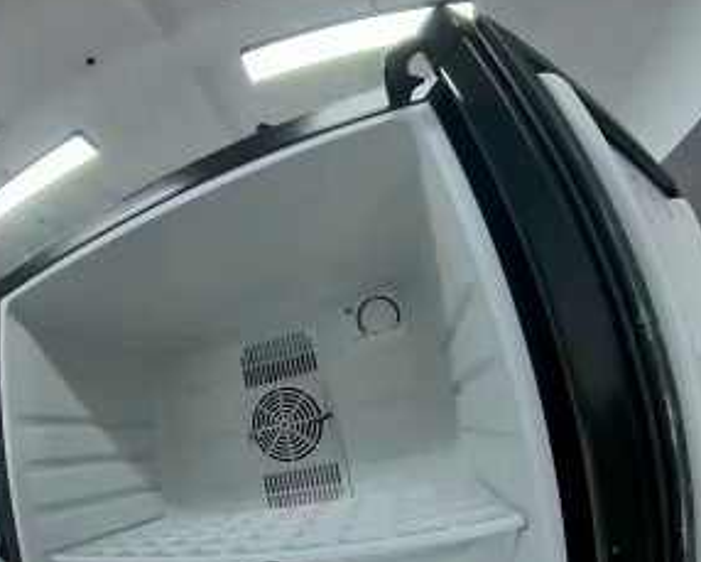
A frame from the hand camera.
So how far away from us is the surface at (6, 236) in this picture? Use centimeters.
Approximately 244.5 cm
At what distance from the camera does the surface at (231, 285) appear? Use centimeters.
Approximately 34.1 cm
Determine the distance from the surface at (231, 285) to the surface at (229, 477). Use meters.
Approximately 0.215 m
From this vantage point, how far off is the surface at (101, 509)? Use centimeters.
Approximately 25.4 cm
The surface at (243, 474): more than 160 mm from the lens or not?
Yes
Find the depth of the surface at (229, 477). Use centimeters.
Approximately 35.5 cm
